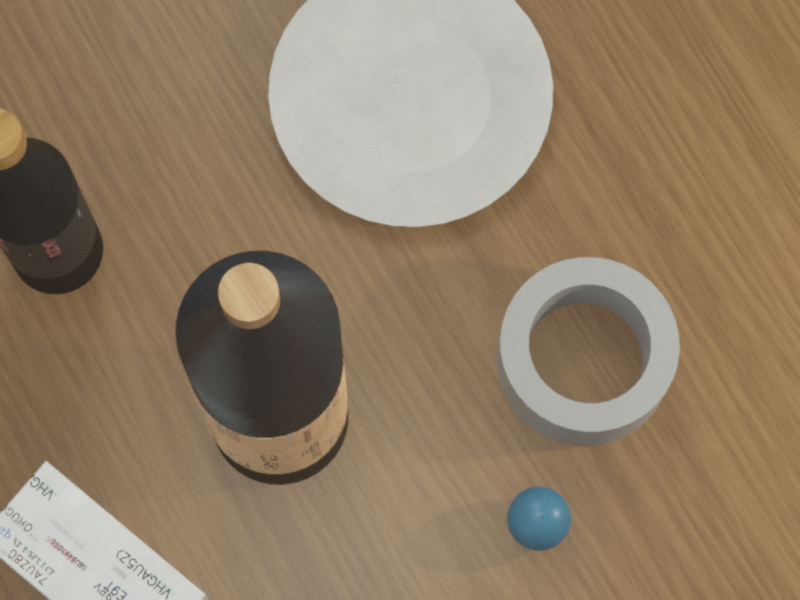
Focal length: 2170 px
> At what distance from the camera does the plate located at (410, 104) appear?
About 4.7 ft
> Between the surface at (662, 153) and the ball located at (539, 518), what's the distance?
About 0.9 ft
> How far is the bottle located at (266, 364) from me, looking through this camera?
About 3.7 ft
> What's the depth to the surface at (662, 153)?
About 4.7 ft
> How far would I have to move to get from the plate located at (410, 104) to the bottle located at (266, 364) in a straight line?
About 1.2 ft
